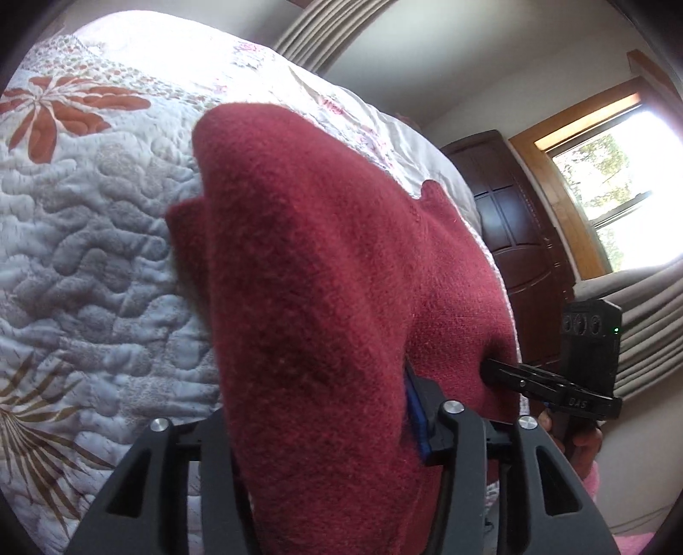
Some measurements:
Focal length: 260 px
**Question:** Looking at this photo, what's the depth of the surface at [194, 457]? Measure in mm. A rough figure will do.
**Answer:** 61 mm

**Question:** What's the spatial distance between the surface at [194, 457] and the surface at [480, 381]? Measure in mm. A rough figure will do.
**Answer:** 194 mm

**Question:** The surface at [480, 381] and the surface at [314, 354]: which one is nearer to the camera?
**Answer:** The surface at [314, 354]

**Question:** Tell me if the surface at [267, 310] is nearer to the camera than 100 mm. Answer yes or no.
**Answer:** Yes

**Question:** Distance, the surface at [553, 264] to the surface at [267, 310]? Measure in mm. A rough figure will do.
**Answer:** 1286 mm

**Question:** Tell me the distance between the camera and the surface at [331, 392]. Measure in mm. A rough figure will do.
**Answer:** 64 mm

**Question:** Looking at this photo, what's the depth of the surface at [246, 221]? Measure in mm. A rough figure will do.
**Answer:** 64 mm

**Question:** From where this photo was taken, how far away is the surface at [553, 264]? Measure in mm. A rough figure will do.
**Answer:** 892 mm

